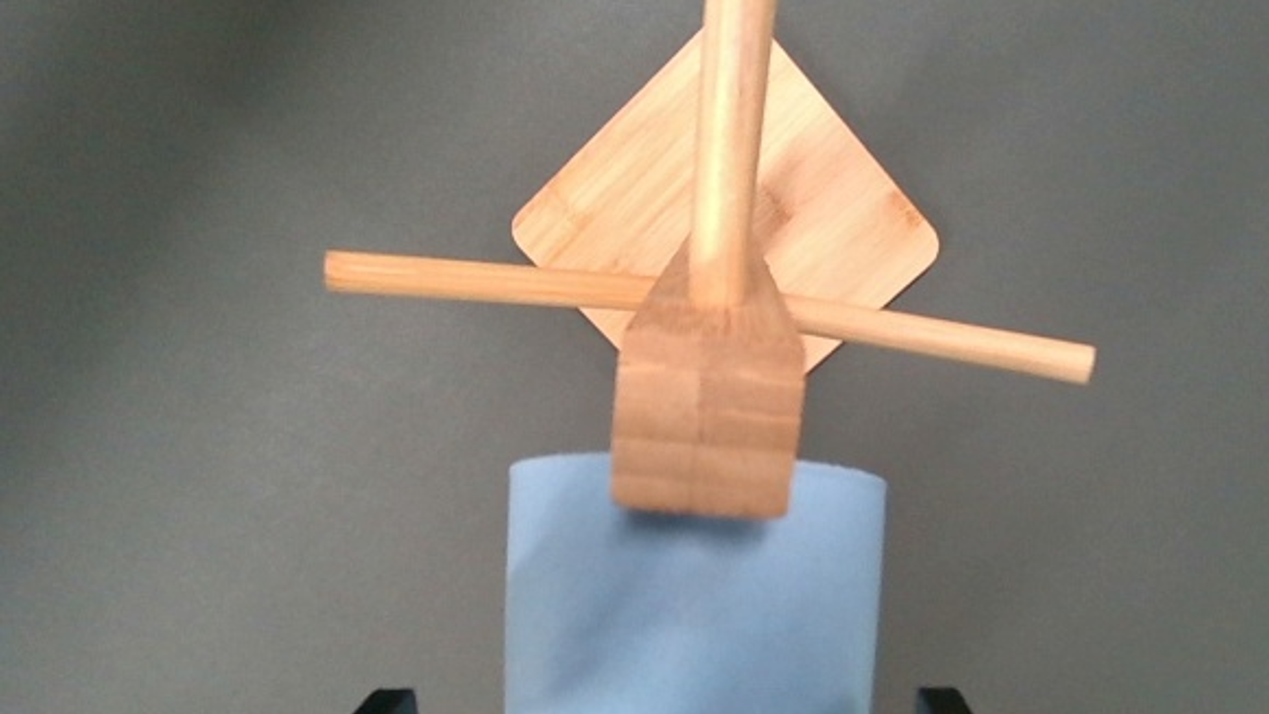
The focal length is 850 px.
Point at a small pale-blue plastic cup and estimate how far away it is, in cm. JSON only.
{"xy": [692, 655], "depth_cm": 13.6}
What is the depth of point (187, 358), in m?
0.472
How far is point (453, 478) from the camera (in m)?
0.486
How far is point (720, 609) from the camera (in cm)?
13.6
